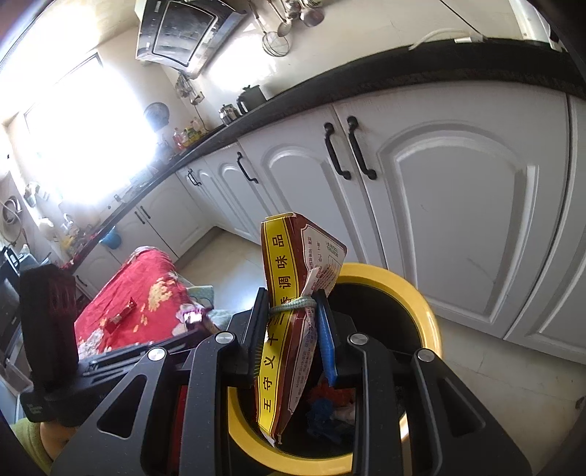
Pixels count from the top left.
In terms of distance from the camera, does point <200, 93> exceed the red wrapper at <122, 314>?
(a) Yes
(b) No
a
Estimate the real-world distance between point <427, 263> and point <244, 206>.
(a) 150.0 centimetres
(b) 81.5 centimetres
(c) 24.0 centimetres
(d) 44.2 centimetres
b
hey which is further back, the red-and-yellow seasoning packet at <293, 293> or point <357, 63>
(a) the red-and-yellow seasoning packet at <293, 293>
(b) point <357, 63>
b
